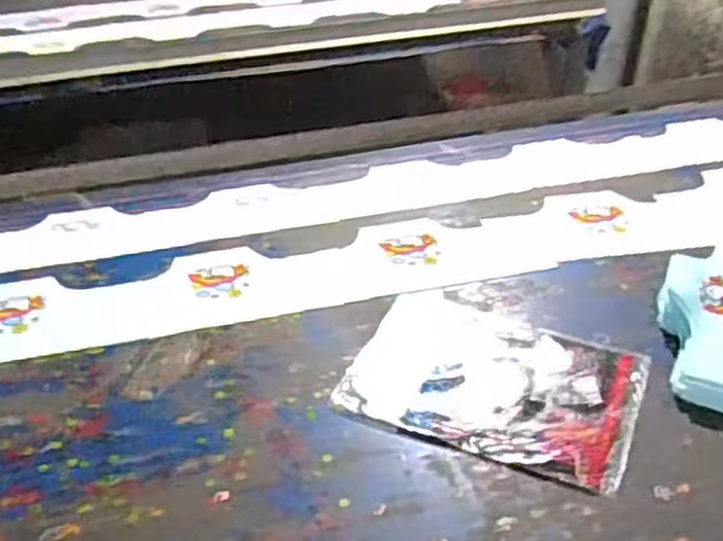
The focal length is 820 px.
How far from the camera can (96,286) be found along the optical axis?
1010 mm

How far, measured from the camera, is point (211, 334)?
0.928 m

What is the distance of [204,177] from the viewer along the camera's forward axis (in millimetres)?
1293

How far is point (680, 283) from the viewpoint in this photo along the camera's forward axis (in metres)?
0.962

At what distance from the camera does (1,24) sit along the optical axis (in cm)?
191.3

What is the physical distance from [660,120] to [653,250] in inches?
17.61

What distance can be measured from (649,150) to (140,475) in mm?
960

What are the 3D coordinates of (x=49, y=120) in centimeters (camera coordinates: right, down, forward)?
(-68.9, -33.2, 174.9)

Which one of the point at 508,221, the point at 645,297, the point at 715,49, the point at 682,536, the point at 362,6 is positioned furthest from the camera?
the point at 715,49

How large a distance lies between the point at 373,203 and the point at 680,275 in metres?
0.425

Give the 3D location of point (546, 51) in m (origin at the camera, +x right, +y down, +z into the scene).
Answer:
(0.461, -0.552, 2.106)

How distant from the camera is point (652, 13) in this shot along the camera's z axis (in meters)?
2.577

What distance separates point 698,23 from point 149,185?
1.791 meters

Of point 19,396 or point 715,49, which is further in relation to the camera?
point 715,49

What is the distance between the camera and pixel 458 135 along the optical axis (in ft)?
4.670

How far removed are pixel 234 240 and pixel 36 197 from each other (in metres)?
0.352

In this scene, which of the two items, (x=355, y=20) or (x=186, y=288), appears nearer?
(x=186, y=288)

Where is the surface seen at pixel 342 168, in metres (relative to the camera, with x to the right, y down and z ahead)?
(-0.032, -0.163, 1.297)

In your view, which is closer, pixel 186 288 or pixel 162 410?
pixel 162 410

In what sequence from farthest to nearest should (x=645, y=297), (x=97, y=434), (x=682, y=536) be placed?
(x=645, y=297) > (x=97, y=434) > (x=682, y=536)

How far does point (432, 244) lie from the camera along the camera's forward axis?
1.093 metres

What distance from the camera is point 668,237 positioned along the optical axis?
43.29 inches

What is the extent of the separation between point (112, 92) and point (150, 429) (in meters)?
1.172
